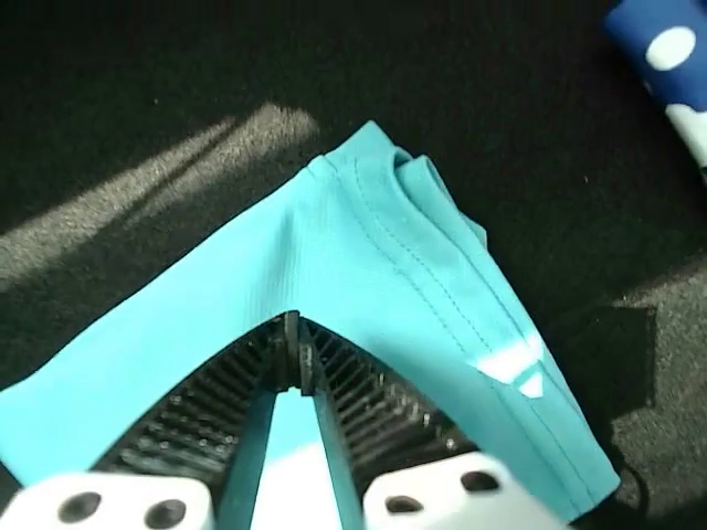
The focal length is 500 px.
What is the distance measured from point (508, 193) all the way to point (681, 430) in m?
0.098

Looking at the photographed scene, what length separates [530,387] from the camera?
0.479 feet

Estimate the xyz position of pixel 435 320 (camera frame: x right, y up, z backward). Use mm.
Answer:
(28, -19, -147)

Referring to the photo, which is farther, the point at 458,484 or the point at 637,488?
the point at 637,488

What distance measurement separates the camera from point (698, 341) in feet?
0.531

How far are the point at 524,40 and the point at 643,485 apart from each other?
0.149 metres

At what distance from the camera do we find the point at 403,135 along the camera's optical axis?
0.506 feet

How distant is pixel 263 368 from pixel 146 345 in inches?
2.48

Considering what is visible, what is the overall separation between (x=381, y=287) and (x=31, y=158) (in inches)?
4.51

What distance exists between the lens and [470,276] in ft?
0.474

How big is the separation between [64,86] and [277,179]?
0.070 meters

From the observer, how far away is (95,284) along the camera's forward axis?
160mm

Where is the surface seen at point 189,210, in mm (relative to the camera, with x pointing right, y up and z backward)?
(-48, 15, -157)

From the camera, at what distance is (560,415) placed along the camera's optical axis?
0.147m

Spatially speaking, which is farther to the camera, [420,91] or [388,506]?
[420,91]

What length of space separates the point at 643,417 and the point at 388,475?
0.416 feet

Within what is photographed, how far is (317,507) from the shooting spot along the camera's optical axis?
6.51 inches

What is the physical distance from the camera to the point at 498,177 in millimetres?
156

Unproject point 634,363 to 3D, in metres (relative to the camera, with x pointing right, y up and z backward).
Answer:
(0.095, -0.034, -0.163)

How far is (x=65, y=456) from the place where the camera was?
16.4 cm

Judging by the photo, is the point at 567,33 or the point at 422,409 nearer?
the point at 422,409
